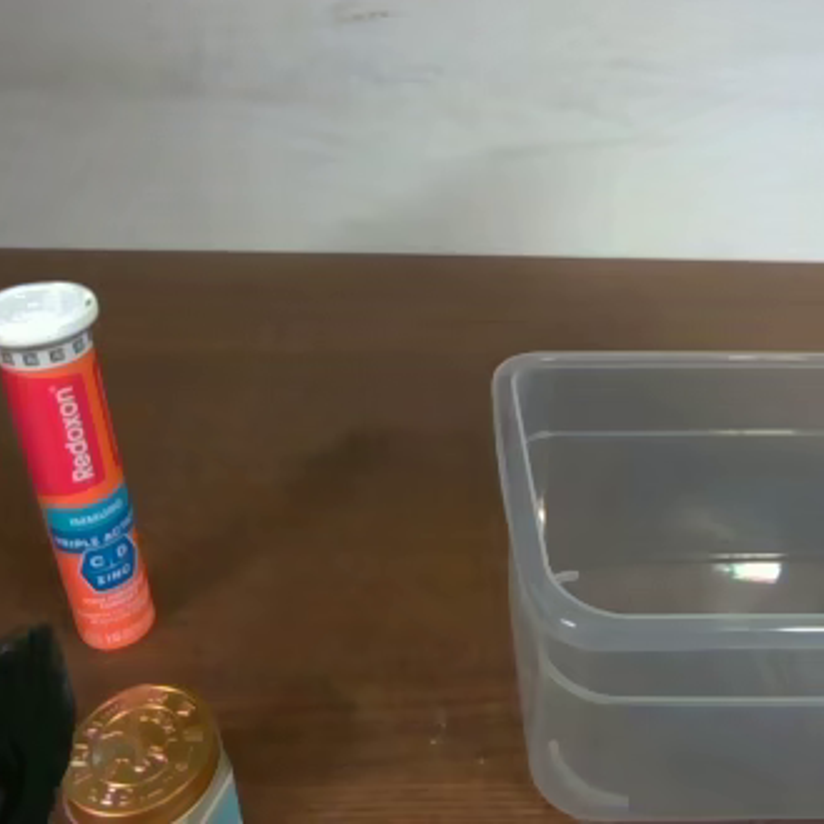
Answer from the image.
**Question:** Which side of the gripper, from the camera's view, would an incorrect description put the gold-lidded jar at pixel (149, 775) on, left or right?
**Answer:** Right

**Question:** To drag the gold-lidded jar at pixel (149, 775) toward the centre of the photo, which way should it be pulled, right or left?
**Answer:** Right

